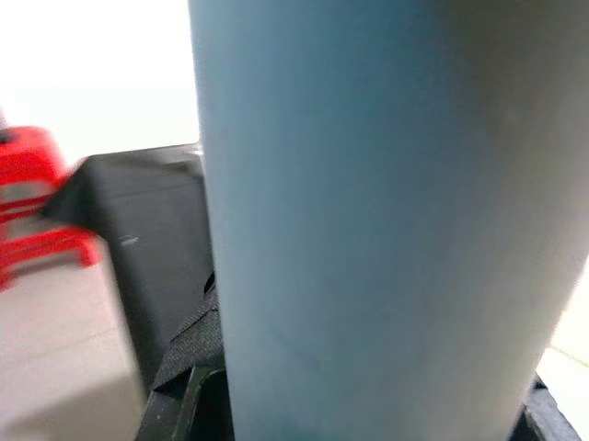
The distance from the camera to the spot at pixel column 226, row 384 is six centimetres.
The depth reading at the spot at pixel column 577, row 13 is three centimetres.
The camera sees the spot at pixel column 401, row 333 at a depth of five centimetres.
